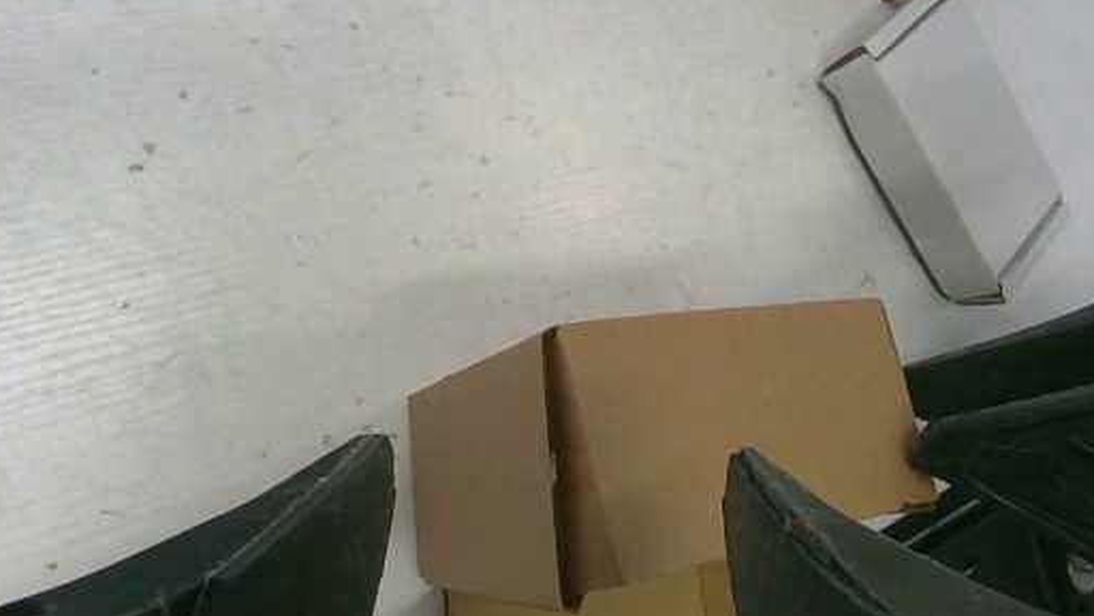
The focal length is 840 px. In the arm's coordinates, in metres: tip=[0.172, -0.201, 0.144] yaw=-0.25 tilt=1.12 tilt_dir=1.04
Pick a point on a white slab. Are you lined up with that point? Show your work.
White slab: at (528, 108)
Where the gripper would land if lowered vertically: (360, 472)
Gap right in the image ≈ 0.053 m
Gap up in the image ≈ 0.132 m
Image right, in the arm's axes = (cos(yaw), sin(yaw)) = (cos(-0.25), sin(-0.25)) = (0.969, -0.247)
Image up, in the arm's axes = (-sin(yaw), cos(yaw)) = (0.247, 0.969)
Move = gap right × image right + gap up × image up = 0.053 × (0.969, -0.247) + 0.132 × (0.247, 0.969) = (0.084, 0.115) m
Goal = tip + move = (0.172, -0.201) + (0.084, 0.115) = (0.256, -0.086) m
Length of the move = √(0.084² + 0.115²) = 0.142 m
Lined up (within 0.02 m)? 0.142 ≥ 0.02, so no
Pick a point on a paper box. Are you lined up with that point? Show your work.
Paper box: at (571, 456)
Where the gripper would land if lowered vertically: (360, 472)
Gap right in the image ≈ 0.019 m
Gap up in the image ≈ 0.003 m
Image right, in the arm's axes = (cos(yaw), sin(yaw)) = (cos(-0.25), sin(-0.25)) = (0.969, -0.247)
Image up, in the arm's axes = (-sin(yaw), cos(yaw)) = (0.247, 0.969)
Move = gap right × image right + gap up × image up = 0.019 × (0.969, -0.247) + 0.003 × (0.247, 0.969) = (0.019, -0.002) m
Goal = tip + move = (0.172, -0.201) + (0.019, -0.002) = (0.191, -0.203) m
Length of the move = √(0.019² + (-0.002)²) = 0.019 m
Lined up (within 0.02 m)? 0.019 < 0.02, so yes
